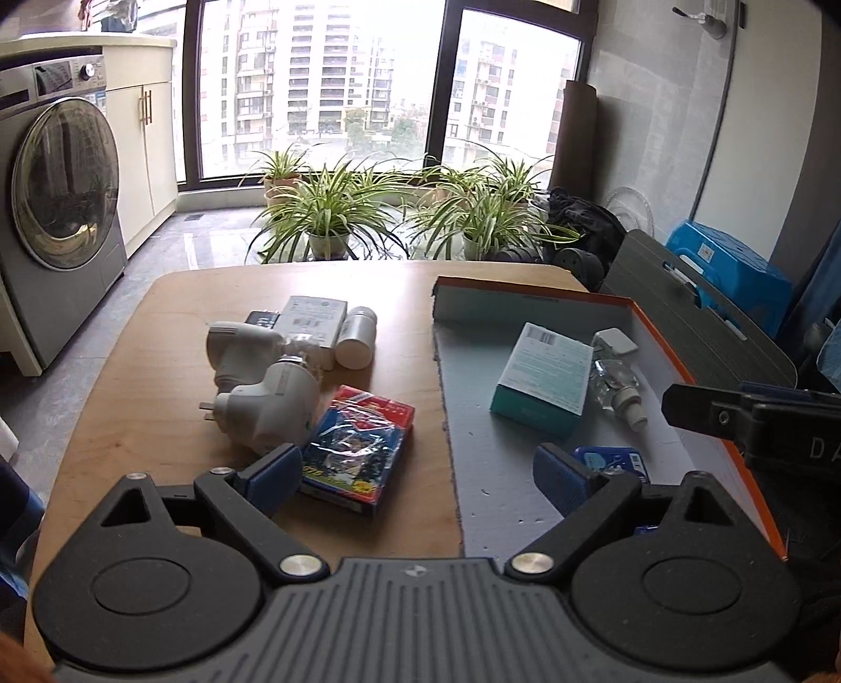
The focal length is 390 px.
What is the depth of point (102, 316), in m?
0.906
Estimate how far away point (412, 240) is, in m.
1.195
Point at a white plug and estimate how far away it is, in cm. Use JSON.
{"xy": [240, 349], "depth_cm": 26.5}
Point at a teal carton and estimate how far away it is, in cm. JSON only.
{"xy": [541, 387], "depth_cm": 28.5}
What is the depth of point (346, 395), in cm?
27.8
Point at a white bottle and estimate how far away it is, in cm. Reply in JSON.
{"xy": [357, 335], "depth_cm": 31.6}
